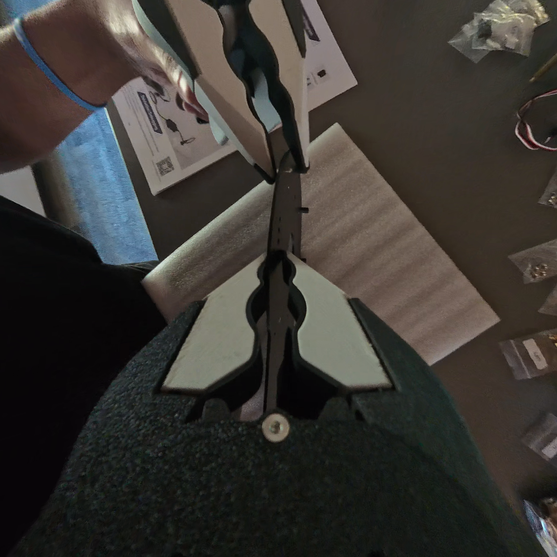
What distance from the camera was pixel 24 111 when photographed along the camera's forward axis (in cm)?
21.4

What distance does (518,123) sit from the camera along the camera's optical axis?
242mm

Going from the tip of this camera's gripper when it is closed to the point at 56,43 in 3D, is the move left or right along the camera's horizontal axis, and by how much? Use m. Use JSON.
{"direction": "left", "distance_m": 0.175}

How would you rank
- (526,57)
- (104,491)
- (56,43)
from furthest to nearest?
(526,57) > (56,43) > (104,491)

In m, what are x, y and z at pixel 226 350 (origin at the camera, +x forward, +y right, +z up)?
(0.074, -0.016, -0.023)

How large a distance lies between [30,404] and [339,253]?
288 mm

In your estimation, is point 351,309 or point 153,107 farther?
point 153,107

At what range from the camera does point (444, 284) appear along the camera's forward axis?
0.829ft

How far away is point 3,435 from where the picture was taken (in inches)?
5.60

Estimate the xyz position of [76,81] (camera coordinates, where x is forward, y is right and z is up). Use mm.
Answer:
(201, -174, 170)

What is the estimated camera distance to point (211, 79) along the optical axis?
12.5 cm

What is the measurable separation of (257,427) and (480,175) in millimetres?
333

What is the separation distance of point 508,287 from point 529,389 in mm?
106

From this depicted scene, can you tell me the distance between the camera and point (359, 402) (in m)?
0.060

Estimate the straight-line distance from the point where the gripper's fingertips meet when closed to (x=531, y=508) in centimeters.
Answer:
35.2

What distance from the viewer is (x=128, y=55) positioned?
0.187m

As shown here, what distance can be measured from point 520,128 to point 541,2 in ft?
0.471

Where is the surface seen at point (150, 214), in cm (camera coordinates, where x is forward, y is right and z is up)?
(31.0, -17.0, 8.5)

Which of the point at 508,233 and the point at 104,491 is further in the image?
the point at 508,233

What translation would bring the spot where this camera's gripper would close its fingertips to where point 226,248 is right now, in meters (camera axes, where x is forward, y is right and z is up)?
(0.135, -0.064, 0.021)

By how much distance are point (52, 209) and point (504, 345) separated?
2.308 metres

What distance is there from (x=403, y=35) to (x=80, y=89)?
13.50 inches

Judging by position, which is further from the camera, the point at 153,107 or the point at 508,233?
the point at 153,107

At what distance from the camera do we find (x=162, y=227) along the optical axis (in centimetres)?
30.7

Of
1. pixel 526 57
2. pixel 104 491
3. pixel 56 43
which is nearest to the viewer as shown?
pixel 104 491

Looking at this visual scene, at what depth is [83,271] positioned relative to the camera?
0.252 metres

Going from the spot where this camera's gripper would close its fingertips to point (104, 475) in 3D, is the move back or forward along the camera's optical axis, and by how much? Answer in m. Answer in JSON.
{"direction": "back", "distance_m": 0.106}
